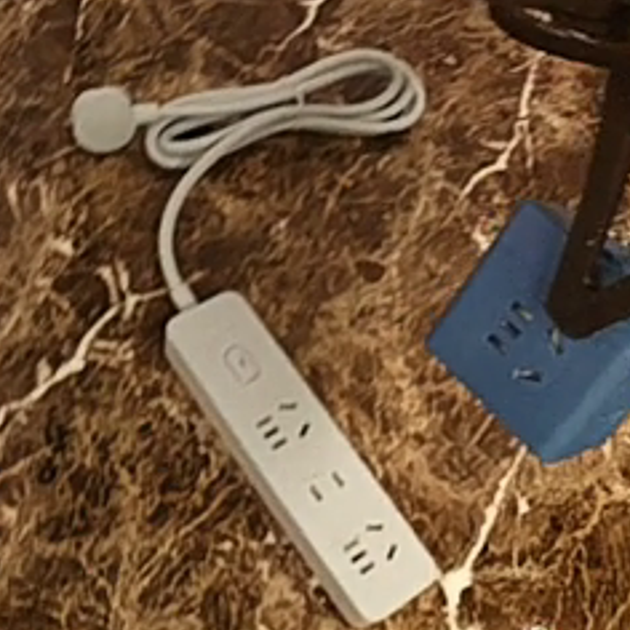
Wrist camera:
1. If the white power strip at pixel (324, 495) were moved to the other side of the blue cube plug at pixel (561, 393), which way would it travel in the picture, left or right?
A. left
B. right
B
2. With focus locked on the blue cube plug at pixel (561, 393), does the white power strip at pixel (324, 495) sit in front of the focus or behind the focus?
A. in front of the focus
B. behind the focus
B
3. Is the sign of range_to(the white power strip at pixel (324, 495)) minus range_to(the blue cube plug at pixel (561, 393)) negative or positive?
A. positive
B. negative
A
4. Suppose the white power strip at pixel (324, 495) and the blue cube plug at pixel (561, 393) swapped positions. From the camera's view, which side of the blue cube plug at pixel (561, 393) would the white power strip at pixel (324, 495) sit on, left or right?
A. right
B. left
A
